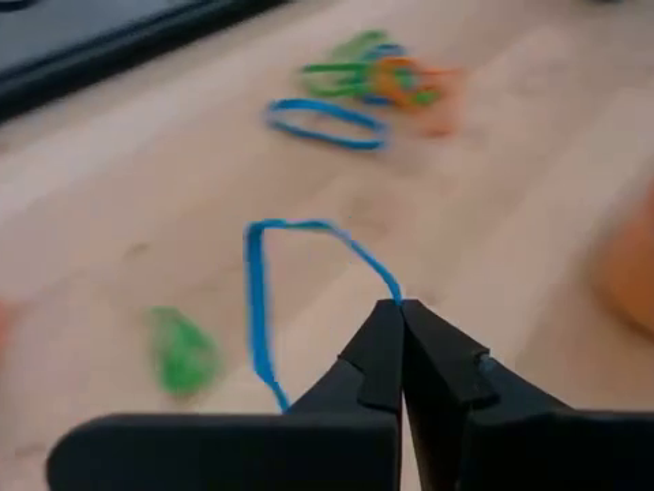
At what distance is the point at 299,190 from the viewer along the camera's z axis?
10.32 inches

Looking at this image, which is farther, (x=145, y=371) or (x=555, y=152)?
(x=555, y=152)

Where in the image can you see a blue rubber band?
[256, 273]

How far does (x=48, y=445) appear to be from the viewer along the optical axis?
179 mm

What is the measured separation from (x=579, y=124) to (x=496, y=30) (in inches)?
4.86

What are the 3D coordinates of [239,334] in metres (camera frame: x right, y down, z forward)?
(-0.041, 0.042, 0.211)

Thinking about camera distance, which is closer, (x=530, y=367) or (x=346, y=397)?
(x=346, y=397)

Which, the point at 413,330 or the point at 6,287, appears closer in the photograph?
the point at 413,330

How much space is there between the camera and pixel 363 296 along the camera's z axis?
22.7 centimetres

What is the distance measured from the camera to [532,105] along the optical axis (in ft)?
1.084

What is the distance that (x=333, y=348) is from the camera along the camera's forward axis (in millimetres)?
210

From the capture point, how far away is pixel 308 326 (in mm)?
216

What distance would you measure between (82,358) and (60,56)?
0.192 meters

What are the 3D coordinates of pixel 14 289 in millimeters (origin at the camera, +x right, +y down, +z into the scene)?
(-146, 21, 214)

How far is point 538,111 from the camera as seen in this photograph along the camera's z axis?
327 mm

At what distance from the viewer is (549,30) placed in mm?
395

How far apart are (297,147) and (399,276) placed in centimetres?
10.7
